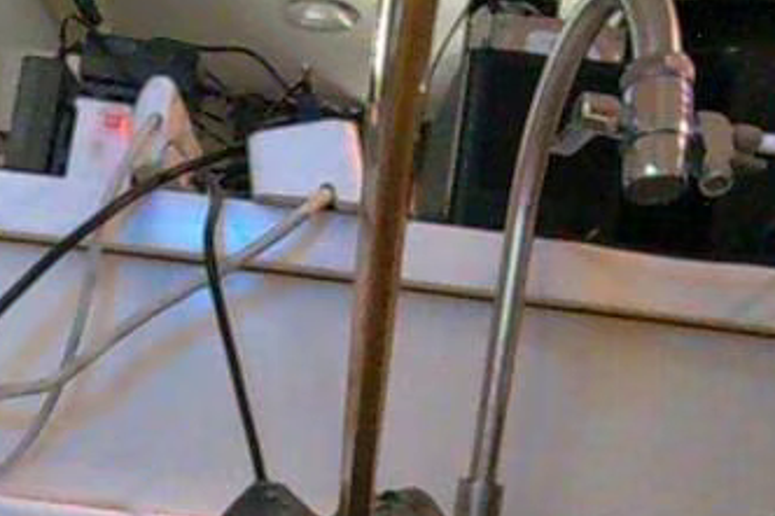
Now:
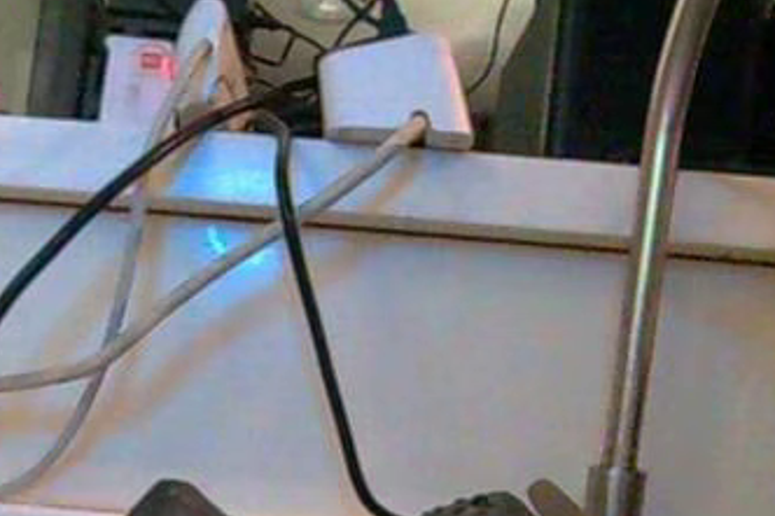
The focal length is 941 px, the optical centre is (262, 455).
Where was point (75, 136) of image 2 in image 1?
[46, 188]
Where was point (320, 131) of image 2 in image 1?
[249, 193]
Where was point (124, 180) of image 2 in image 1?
[85, 231]
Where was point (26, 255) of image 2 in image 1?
[1, 288]
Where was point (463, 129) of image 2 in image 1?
[361, 200]
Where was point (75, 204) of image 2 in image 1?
[44, 243]
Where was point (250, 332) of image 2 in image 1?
[187, 356]
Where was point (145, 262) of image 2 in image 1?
[100, 295]
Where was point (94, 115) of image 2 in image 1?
[63, 167]
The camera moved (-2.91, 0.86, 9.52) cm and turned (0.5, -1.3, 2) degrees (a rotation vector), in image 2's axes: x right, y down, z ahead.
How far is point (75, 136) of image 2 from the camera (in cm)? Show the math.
Match in image 1: (46, 188)
Lens distortion: small
Corrected for the turn = (46, 188) rotated by (-0.5, 1.3, -2) degrees = (60, 205)
Shift in y = 205 - 136 = 69 px
Pixels from centre = 205 - 455 = -250 px
Depth = (focal length * move down - pixels from centre * move ahead) / shift = (941 * 0.86 - (-250) * 9.52) / 69 = (809.26 - (-2380)) / 69 = 3189.26 / 69 = 46.2 cm
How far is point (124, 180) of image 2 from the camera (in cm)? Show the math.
Match in image 1: (85, 231)
Lens distortion: small
Corrected for the turn = (85, 231) rotated by (-0.5, 1.3, -2) degrees = (100, 246)
Shift in y = 246 - 180 = 66 px
Pixels from centre = 246 - 455 = -209 px
Depth = (focal length * move down - pixels from centre * move ahead) / shift = (941 * 0.86 - (-209) * 9.52) / 66 = (809.26 - (-1989.68)) / 66 = 2798.94 / 66 = 42.4 cm
